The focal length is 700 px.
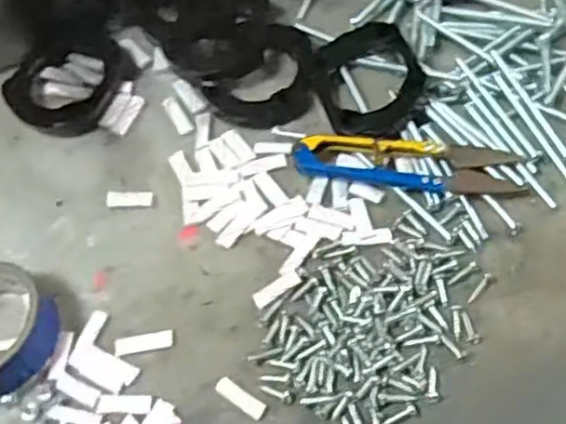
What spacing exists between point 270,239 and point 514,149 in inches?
4.54

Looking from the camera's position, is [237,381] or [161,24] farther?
[161,24]

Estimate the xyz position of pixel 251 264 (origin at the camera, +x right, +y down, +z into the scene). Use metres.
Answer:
(-0.013, 0.023, 0.300)

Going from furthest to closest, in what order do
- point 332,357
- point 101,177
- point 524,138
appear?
point 101,177, point 524,138, point 332,357

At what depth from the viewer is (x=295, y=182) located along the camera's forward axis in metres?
0.314

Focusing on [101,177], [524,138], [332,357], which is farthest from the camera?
[101,177]

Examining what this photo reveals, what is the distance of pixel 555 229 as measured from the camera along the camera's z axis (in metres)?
0.285

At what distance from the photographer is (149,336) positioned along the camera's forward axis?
29.0cm

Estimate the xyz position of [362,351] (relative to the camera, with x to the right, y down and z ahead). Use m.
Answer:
(0.031, 0.055, 0.270)

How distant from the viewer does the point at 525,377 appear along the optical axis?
258 millimetres

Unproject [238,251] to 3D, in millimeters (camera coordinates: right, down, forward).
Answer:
(-19, 17, 304)

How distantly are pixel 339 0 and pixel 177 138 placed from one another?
114 mm

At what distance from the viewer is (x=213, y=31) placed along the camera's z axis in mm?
351

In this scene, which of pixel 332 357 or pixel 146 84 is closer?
pixel 332 357

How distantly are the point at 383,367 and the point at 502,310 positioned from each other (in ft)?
0.177

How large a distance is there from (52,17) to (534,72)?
240 mm

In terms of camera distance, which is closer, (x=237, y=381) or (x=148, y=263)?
(x=237, y=381)

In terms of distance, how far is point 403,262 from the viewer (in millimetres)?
285

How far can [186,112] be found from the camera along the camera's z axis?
13.46 inches

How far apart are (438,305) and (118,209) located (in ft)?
0.488

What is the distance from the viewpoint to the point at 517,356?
261 millimetres

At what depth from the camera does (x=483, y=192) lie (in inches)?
11.58

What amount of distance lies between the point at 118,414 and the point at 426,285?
0.428 ft
